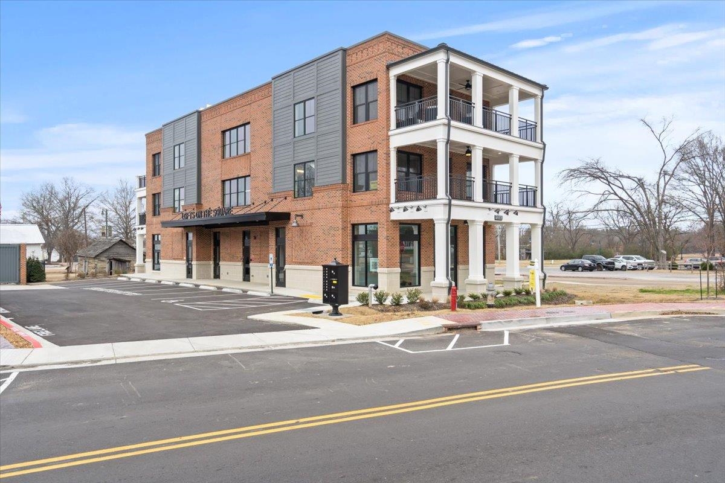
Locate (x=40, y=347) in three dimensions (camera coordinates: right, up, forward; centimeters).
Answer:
(-755, -248, 1152)

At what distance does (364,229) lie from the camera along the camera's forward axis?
2356 cm

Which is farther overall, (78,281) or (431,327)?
(78,281)

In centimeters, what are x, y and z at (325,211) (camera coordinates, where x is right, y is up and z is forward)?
(-182, 149, 2442)

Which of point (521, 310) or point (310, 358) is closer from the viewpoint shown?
point (310, 358)

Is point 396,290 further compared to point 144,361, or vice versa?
point 396,290

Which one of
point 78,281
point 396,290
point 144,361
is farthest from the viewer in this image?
point 78,281

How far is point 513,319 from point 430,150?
1049 cm

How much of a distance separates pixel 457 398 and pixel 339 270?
9965 millimetres

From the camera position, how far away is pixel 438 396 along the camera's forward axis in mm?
7445

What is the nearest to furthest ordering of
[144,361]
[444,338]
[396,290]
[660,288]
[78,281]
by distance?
[144,361] < [444,338] < [396,290] < [660,288] < [78,281]

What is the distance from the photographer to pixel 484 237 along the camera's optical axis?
90.0 feet

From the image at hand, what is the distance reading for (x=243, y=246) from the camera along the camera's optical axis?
105ft

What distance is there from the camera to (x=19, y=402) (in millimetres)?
7418

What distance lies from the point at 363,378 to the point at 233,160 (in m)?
25.8

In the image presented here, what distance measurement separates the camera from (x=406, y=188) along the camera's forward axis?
22969 millimetres

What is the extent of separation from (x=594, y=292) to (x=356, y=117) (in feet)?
52.6

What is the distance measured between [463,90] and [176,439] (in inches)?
915

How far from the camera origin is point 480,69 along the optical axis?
2198 cm

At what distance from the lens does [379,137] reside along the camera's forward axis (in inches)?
878

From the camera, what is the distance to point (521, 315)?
16812mm

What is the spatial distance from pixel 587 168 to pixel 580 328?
5144 centimetres

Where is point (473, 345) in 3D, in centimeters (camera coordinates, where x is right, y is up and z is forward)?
(272, -256, 1205)
